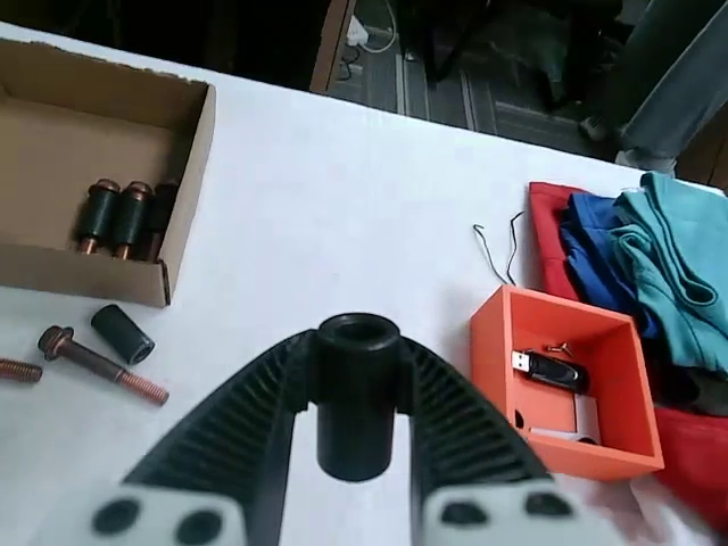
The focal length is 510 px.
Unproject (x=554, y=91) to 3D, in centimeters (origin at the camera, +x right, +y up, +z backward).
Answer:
(58.0, 58.6, -166.0)

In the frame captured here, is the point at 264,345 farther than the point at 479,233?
No

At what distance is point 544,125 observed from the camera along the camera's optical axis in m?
1.597

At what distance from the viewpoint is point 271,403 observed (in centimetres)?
10.6

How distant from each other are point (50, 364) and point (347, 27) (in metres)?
1.048

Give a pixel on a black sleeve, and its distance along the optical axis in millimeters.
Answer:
[355,411], 130 millimeters

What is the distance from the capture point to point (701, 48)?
3.826ft

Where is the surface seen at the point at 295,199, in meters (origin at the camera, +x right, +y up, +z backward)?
(-0.061, 0.056, -0.391)

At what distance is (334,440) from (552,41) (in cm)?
197.3

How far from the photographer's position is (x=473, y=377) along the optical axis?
0.346 meters

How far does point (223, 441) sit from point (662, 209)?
1.314 ft

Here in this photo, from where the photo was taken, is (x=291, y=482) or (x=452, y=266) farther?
(x=452, y=266)

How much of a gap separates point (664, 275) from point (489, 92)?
1387mm

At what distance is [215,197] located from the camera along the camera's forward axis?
37.3cm

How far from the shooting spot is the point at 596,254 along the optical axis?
396 millimetres

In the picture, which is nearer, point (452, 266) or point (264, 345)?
point (264, 345)

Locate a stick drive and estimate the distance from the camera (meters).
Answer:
[548,366], 0.357 meters

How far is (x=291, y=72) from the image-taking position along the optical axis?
3.143 ft

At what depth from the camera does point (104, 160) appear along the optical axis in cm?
36.4
